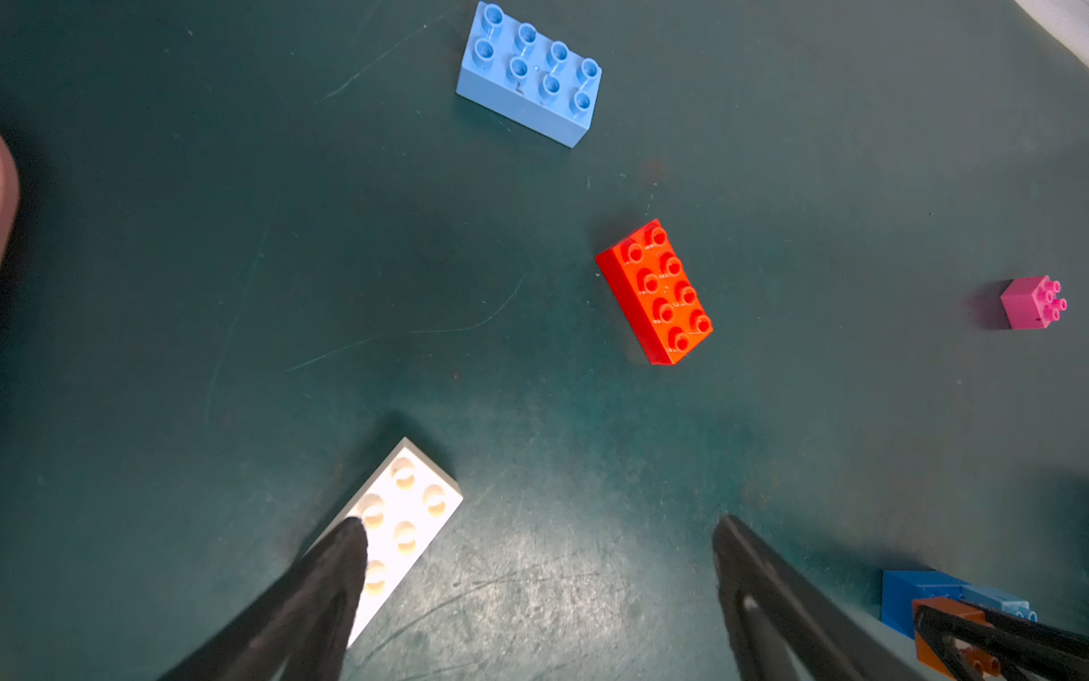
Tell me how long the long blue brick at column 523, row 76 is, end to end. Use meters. 0.061
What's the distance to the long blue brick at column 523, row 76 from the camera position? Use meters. 0.168
